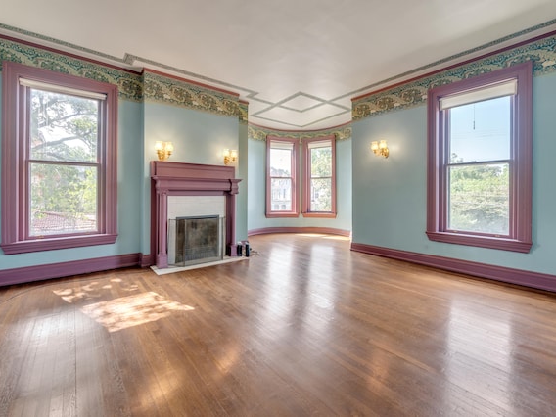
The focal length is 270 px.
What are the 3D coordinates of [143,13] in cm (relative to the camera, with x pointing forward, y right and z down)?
(312, -154, -223)

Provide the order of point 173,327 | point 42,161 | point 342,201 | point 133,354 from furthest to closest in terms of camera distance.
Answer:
point 342,201, point 42,161, point 173,327, point 133,354

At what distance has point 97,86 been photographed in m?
4.22

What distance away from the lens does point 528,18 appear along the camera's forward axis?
3.17 m

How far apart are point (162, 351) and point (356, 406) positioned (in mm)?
1444

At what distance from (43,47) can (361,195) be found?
574 centimetres

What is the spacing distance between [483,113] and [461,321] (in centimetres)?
325

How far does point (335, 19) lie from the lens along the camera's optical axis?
3.18m

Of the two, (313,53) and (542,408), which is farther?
(313,53)

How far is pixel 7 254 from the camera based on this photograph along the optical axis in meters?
3.60

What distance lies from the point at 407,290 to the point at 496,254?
1605 mm

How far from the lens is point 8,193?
3567 mm

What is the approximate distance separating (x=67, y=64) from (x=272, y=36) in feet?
10.0

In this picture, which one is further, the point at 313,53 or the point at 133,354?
the point at 313,53

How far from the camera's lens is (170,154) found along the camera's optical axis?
15.3ft

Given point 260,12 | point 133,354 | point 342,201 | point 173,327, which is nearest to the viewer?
point 133,354

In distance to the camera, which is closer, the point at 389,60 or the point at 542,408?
the point at 542,408

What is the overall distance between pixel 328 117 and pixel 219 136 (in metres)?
3.26

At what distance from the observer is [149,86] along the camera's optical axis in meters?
4.50

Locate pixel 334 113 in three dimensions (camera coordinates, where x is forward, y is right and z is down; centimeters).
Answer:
(676, 140, -237)

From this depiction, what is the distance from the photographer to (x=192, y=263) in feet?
15.5

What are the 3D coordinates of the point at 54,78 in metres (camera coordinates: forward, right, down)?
(3.88, -3.18, -1.85)

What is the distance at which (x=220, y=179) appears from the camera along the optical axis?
510 centimetres
